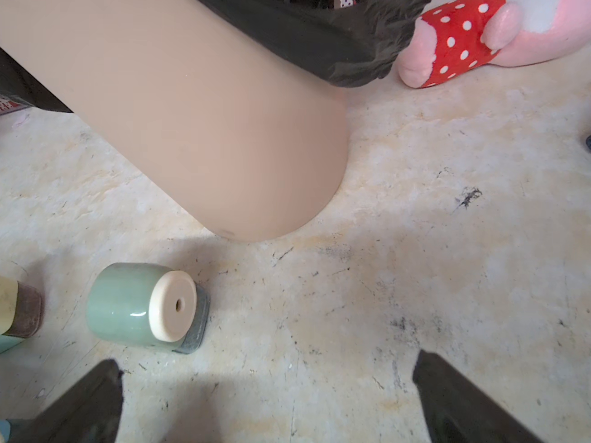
Please give distance of the spot at (x=121, y=79) from the spot at (x=577, y=160). [centimetres] Digits only.

35.6

Tell me how far into the scene the spot at (x=163, y=371) sits, measured from the camera. [centimetres] Digits only.

27.2

Taking 8 cm as the threshold, is the spot at (x=121, y=79) beyond it from the camera?

Yes

